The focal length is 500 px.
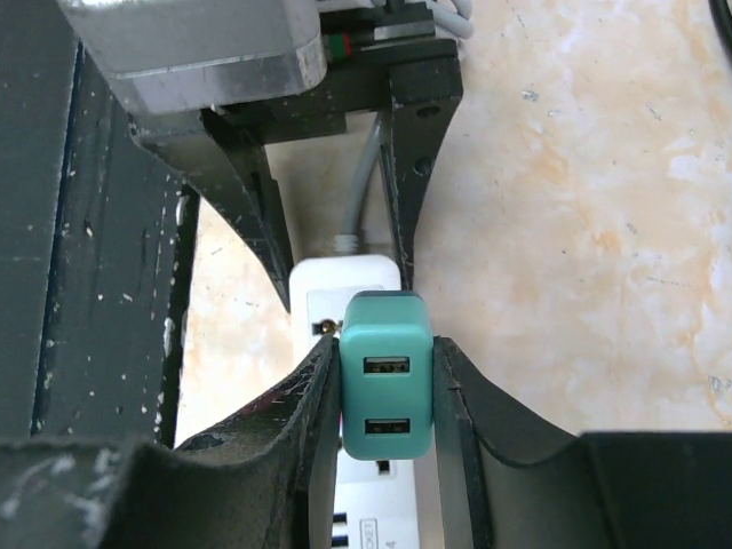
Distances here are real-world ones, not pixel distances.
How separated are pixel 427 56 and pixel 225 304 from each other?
0.538 ft

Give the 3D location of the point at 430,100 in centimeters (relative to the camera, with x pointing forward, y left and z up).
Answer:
(14.1, -1.9, 5.0)

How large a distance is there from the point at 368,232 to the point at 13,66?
0.203 m

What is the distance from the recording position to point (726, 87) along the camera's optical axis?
0.238m

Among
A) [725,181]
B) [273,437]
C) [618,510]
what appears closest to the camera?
[618,510]

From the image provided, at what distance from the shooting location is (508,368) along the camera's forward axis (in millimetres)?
238

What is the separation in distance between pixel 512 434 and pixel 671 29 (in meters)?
0.265

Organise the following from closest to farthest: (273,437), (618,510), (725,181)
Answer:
(618,510)
(273,437)
(725,181)

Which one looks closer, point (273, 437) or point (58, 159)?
point (273, 437)

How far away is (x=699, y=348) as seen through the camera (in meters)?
0.229

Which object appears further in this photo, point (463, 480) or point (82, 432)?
point (82, 432)

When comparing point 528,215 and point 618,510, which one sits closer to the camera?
point 618,510

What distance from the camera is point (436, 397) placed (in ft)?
0.402

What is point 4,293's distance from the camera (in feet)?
0.852

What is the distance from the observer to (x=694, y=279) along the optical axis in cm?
23.2

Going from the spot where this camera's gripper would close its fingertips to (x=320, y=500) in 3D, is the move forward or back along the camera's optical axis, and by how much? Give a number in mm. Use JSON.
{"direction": "back", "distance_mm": 57}

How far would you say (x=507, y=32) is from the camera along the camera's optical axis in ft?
0.826

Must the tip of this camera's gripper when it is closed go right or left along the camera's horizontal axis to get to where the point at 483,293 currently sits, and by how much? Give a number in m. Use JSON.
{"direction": "right", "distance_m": 0.050}

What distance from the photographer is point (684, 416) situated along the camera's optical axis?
0.746 feet

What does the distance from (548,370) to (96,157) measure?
9.95 inches

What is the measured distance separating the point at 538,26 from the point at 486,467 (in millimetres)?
253

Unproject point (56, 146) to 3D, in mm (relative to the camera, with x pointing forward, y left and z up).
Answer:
(264, 157, 65)

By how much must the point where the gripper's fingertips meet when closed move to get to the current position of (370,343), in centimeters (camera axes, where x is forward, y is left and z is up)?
(-1.6, 0.7, 0.3)

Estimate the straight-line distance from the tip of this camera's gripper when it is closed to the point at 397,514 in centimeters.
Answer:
10.0

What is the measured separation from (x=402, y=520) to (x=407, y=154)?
0.151m

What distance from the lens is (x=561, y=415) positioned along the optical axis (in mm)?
234

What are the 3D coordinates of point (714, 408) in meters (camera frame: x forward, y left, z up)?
(0.226, -0.171, -0.066)
